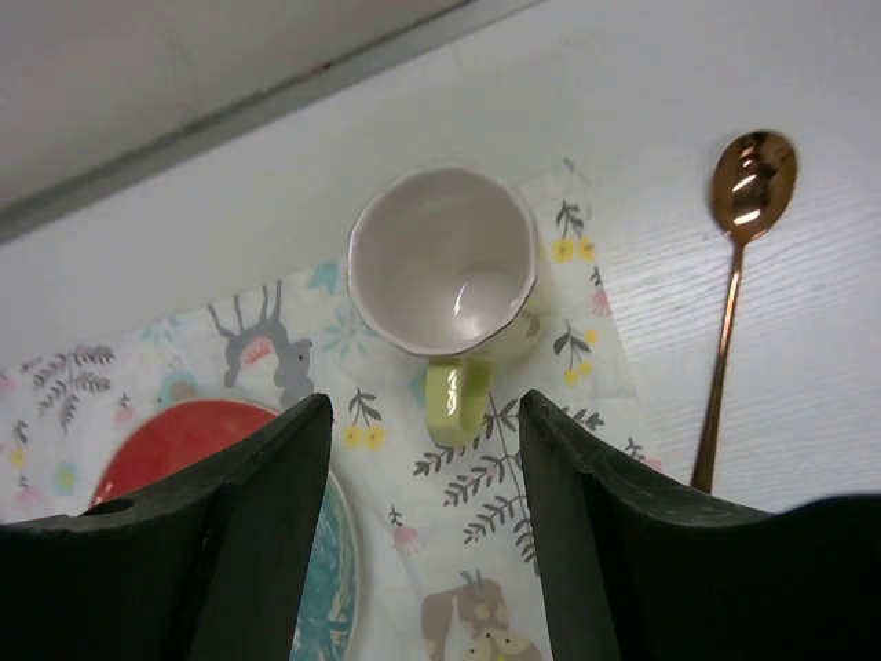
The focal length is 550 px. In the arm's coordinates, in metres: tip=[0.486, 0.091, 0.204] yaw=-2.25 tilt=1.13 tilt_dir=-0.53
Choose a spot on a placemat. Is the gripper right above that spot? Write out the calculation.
Placemat: at (442, 515)
Spot straight below the gripper: (531, 433)
Error right in the image ≈ -0.055 m
Error up in the image ≈ -0.045 m
Image right, in the arm's axes = (cos(yaw), sin(yaw)) = (cos(-2.25), sin(-2.25)) = (-0.628, -0.778)
Image up, in the arm's axes = (-sin(yaw), cos(yaw)) = (0.778, -0.628)
Move = error right × image right + error up × image up = -0.055 × (-0.628, -0.778) + (-0.045) × (0.778, -0.628) = (0.000, 0.071) m
New position = tip + move = (0.486, 0.091) + (0.000, 0.071) = (0.486, 0.162) m
Distance to move = √(0.000² + 0.071²) = 0.071 m
Lined up (within 0.02 m)? 0.071 ≥ 0.02, so no
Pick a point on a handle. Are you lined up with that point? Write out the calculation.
Handle: at (457, 382)
Spot straight below the gripper: (531, 433)
Error right in the image ≈ -0.014 m
Error up in the image ≈ 0.017 m
Image right, in the arm's axes = (cos(yaw), sin(yaw)) = (cos(-2.25), sin(-2.25)) = (-0.628, -0.778)
Image up, in the arm's axes = (-sin(yaw), cos(yaw)) = (0.778, -0.628)
Move = error right × image right + error up × image up = -0.014 × (-0.628, -0.778) + 0.017 × (0.778, -0.628) = (0.022, 0.000) m
New position = tip + move = (0.486, 0.091) + (0.022, 0.000) = (0.508, 0.091) m
Distance to move = √(0.022² + 0.000²) = 0.022 m
Lined up (within 0.02 m)? 0.022 ≥ 0.02, so no
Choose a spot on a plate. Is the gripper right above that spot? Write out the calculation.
Plate: at (190, 430)
Spot straight below the gripper: (531, 433)
Error right in the image ≈ -0.225 m
Error up in the image ≈ 0.008 m
Image right, in the arm's axes = (cos(yaw), sin(yaw)) = (cos(-2.25), sin(-2.25)) = (-0.628, -0.778)
Image up, in the arm's axes = (-sin(yaw), cos(yaw)) = (0.778, -0.628)
Move = error right × image right + error up × image up = -0.225 × (-0.628, -0.778) + 0.008 × (0.778, -0.628) = (0.148, 0.170) m
New position = tip + move = (0.486, 0.091) + (0.148, 0.170) = (0.634, 0.261) m
Distance to move = √(0.148² + 0.170²) = 0.225 m
Lined up (within 0.02 m)? 0.225 ≥ 0.02, so no
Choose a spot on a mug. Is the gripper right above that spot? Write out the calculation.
Mug: at (445, 248)
Spot straight below the gripper: (531, 433)
Error right in the image ≈ -0.027 m
Error up in the image ≈ 0.090 m
Image right, in the arm's axes = (cos(yaw), sin(yaw)) = (cos(-2.25), sin(-2.25)) = (-0.628, -0.778)
Image up, in the arm's axes = (-sin(yaw), cos(yaw)) = (0.778, -0.628)
Move = error right × image right + error up × image up = -0.027 × (-0.628, -0.778) + 0.090 × (0.778, -0.628) = (0.087, -0.036) m
New position = tip + move = (0.486, 0.091) + (0.087, -0.036) = (0.573, 0.055) m
Distance to move = √(0.087² + (-0.036)²) = 0.094 m
Lined up (within 0.02 m)? 0.094 ≥ 0.02, so no
